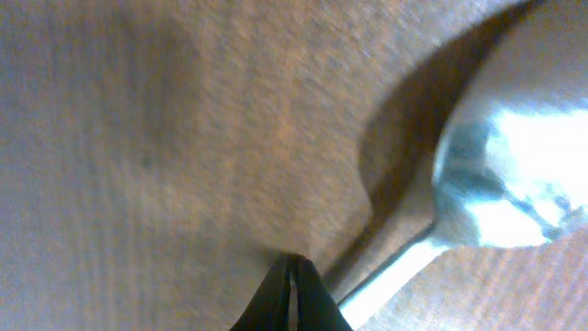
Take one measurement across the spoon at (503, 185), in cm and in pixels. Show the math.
Real size ≈ 3.9 cm
Opposite edges: (438, 146), (577, 229)
Size in pixels = √((577 − 438)² + (229 − 146)²) = 162 px
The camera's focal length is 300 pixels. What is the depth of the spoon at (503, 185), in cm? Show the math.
Distance from the camera = focal length × real size / size in pixels = 300 × 3.9 / 162 = 7.2 cm
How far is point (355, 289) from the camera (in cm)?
9.3
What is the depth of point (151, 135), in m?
0.088
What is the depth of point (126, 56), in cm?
8.2
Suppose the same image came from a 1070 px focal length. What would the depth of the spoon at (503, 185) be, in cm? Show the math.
Distance from the camera = focal length × real size / size in pixels = 1070 × 3.9 / 162 = 25.8 cm
